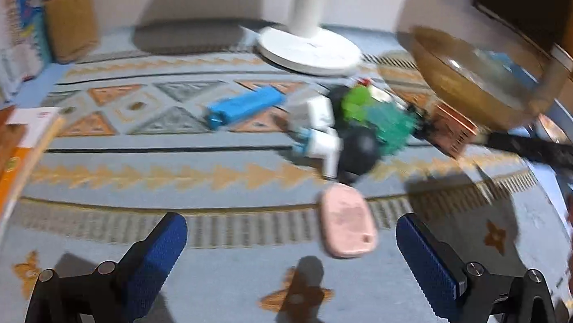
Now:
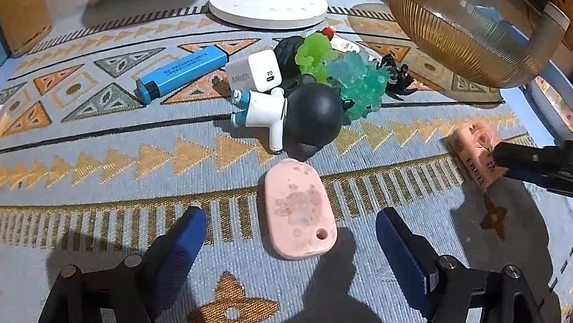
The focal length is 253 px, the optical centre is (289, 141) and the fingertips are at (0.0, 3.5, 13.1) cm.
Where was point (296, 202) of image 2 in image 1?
[348, 215]
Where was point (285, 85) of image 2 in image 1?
[333, 125]
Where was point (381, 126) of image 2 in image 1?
[406, 162]
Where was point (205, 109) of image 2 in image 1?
[269, 139]
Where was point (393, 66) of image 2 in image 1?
[416, 113]
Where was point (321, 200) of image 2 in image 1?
[365, 215]
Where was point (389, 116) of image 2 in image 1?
[413, 154]
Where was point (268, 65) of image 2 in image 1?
[323, 109]
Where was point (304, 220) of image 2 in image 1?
[353, 228]
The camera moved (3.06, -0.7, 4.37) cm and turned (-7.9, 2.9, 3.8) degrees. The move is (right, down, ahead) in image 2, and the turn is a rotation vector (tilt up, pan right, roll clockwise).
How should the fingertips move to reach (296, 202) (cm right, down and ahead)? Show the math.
In image 1: (348, 215)
Lens distortion: small
Corrected for the turn = (348, 215) rotated by (7.9, -2.9, -3.8) degrees = (337, 174)
Parallax in x = 337 - 296 = 41 px
Pixels from centre = 337 - 289 = 48 px
Depth = (focal length * move right - pixels from centre * move ahead) / parallax = (253 * 3.06 - 48 * 4.37) / 41 = (774.18 - 209.76) / 41 = 564.42 / 41 = 13.8 cm
Right of the camera = (x - centre x) * depth / focal length = (296 - 289) * 13.8 / 253 = 0.4 cm
Down from the camera = (y - centre y) * depth / focal length = (202 - 141) * 13.8 / 253 = 3.3 cm
From the fingertips = (right, down, depth) - fingertips = (0.4, 3.3, 13.8) - (0.0, 3.5, 13.1) = (0.4, -0.2, 0.7) cm
Between the fingers? maybe
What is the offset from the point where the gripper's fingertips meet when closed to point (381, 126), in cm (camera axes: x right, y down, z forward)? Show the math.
In image 1: (406, 162)
Lens distortion: too large to triangulate
Depth by eye ≈ 18.9 cm
Right of the camera ≈ 7.2 cm
Down from the camera ≈ -1.2 cm
From the fingertips = (right, down, depth) - fingertips = (7.2, -1.2, 18.9) - (0.0, 3.5, 13.1) = (7.2, -4.7, 5.8) cm
Between the fingers? no
